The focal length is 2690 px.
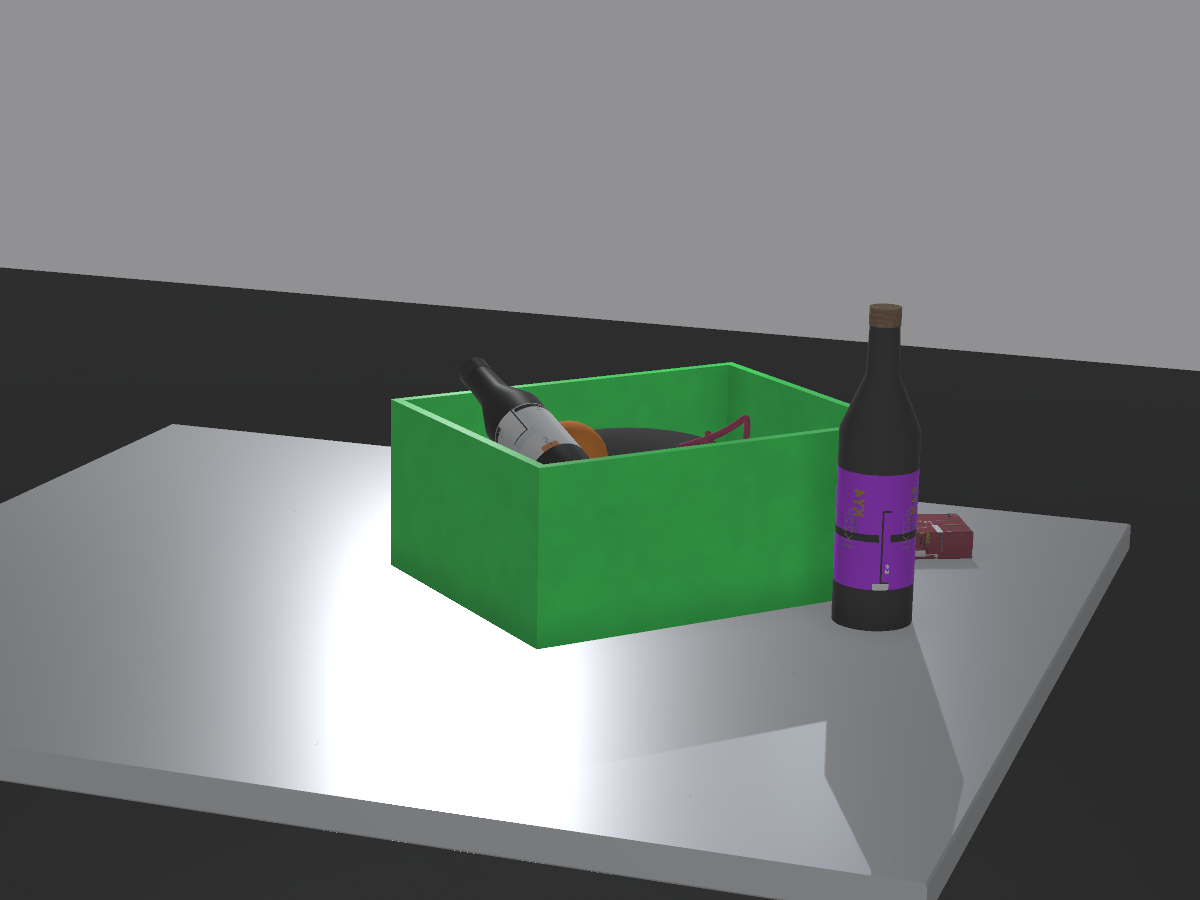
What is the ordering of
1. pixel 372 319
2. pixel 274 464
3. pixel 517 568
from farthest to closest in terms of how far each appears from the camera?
pixel 372 319 > pixel 274 464 > pixel 517 568

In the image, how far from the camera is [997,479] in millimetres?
5901

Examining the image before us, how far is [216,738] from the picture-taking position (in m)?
2.204

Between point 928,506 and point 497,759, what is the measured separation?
3.002 feet

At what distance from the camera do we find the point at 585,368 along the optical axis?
272.20 inches

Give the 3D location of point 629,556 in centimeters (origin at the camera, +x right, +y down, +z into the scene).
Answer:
(2.7, 9.8, 247.2)

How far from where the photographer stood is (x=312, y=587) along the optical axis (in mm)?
2614

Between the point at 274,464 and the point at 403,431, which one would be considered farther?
the point at 274,464

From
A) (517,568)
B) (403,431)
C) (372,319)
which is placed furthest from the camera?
(372,319)

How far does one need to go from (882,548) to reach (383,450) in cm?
83.2

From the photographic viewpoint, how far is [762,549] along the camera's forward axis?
8.360 feet

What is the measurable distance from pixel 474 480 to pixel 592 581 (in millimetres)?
154

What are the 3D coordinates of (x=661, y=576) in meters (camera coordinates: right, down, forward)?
(0.057, 0.117, 2.495)

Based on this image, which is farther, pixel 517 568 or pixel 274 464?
pixel 274 464

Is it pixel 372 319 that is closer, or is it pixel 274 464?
pixel 274 464

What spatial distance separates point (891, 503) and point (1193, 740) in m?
1.999

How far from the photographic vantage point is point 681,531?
2.496 metres

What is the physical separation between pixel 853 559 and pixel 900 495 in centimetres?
7.5

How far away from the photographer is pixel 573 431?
8.433 ft

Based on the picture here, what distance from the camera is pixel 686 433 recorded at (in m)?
2.736

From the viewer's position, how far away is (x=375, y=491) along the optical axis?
2.964 metres

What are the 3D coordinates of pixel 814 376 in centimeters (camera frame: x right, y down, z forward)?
(54.7, -18.8, 687.5)

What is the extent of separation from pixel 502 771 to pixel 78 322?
5414 mm
